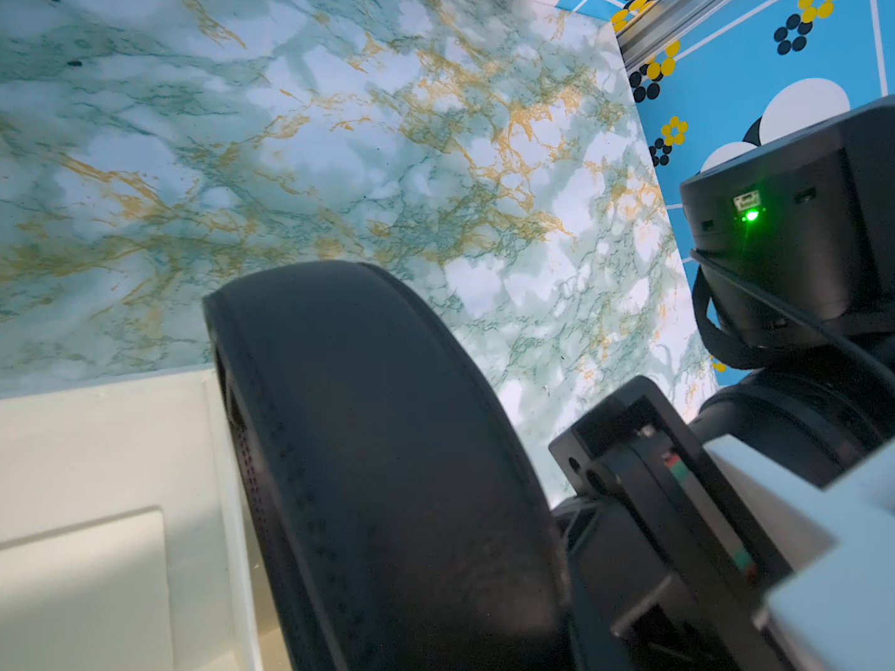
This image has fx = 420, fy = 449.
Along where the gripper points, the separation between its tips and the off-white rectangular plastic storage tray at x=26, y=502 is 5.0 cm.
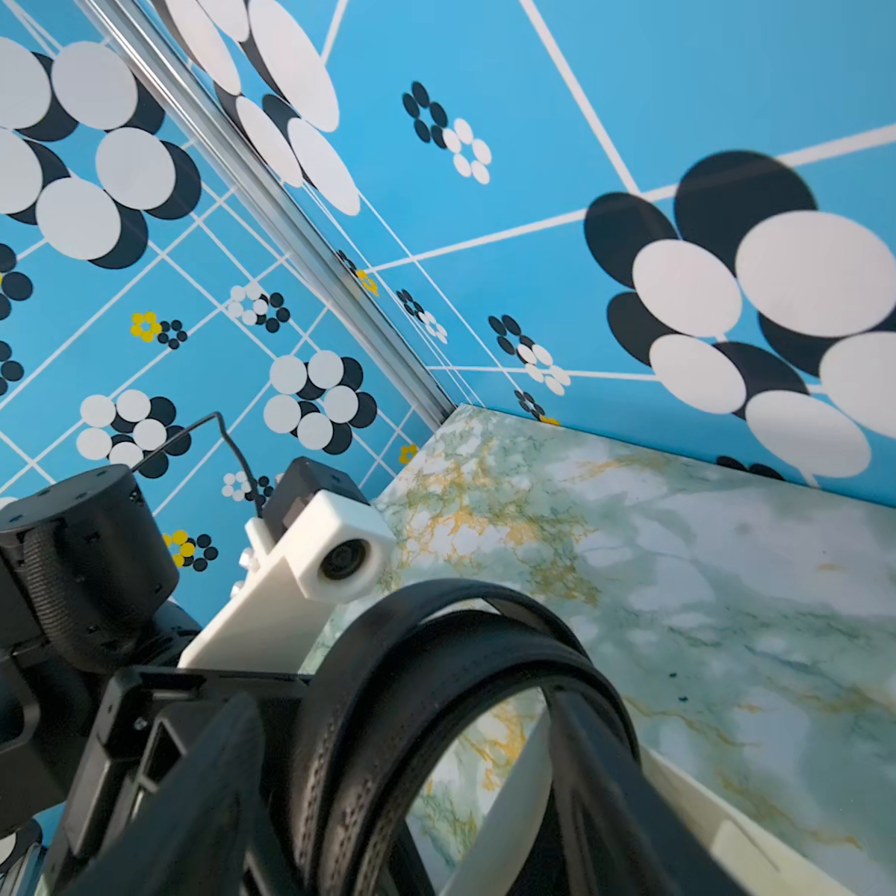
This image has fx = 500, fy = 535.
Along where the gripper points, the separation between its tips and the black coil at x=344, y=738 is 1.8 cm.
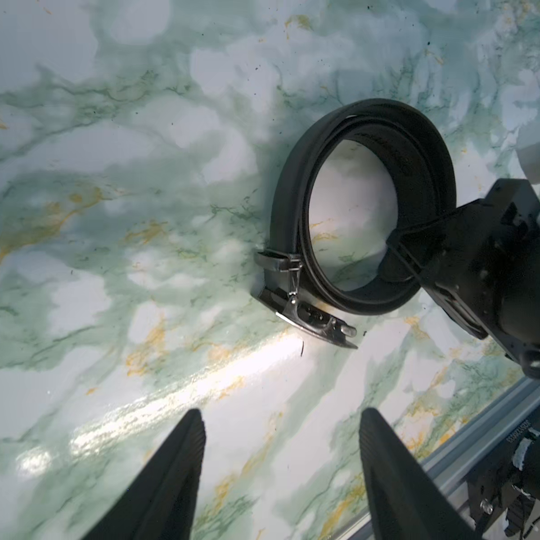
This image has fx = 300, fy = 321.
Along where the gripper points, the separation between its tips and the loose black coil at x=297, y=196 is 11.1 cm.
